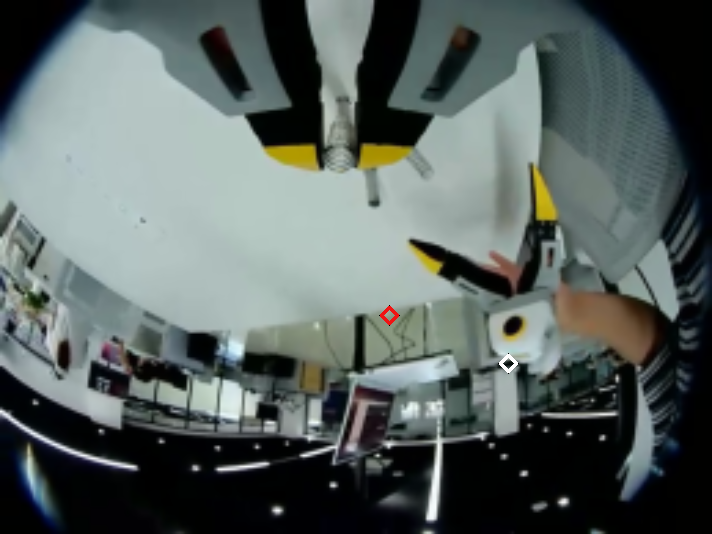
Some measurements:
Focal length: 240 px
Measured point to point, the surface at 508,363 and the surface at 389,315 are 1.30 meters apart.
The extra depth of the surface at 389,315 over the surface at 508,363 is 0.89 meters.
